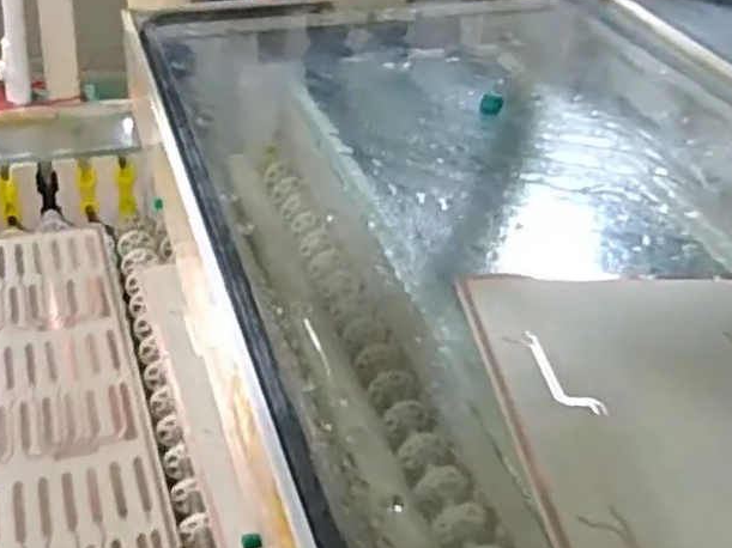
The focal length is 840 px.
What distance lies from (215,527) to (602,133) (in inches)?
20.40

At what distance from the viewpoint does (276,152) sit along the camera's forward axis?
100.7 cm

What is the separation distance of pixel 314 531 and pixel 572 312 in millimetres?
246

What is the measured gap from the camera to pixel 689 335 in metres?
0.59

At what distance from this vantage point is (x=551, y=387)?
0.53 meters

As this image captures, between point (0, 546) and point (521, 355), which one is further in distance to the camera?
point (0, 546)

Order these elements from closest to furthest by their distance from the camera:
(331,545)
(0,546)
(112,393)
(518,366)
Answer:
(331,545)
(518,366)
(0,546)
(112,393)

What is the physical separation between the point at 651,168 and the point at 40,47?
0.72m

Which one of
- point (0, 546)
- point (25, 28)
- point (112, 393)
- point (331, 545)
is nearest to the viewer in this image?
point (331, 545)

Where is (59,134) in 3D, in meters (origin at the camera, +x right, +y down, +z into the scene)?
(-0.386, -0.176, 1.014)

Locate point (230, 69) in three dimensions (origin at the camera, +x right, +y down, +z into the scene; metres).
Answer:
(-0.175, -0.263, 1.052)

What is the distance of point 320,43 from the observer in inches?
43.92

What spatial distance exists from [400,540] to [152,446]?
23.1 cm

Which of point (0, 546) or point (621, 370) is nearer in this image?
point (621, 370)

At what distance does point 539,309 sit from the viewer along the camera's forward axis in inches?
23.46

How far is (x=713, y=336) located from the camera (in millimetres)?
586

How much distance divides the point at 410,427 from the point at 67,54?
642 millimetres

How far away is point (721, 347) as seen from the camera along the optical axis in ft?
1.90

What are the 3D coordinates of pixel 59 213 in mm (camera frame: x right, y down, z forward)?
(-365, -72, 962)

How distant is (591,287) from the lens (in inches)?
24.52

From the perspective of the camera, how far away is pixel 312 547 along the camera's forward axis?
44.5cm

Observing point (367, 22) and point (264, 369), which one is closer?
point (264, 369)

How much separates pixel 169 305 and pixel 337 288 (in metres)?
0.18
